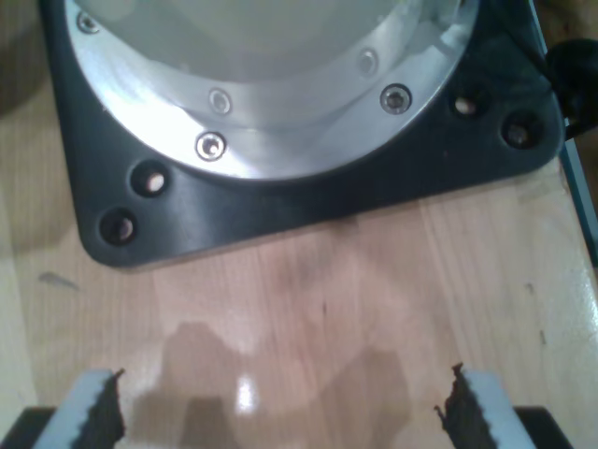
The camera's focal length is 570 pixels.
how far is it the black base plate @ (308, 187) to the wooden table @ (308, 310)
0.036 meters
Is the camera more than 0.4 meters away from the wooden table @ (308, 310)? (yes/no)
No
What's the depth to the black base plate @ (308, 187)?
0.168 meters
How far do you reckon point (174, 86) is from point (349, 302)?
0.079 meters
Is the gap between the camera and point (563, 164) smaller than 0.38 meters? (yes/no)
Yes
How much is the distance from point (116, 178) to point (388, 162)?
0.082 meters
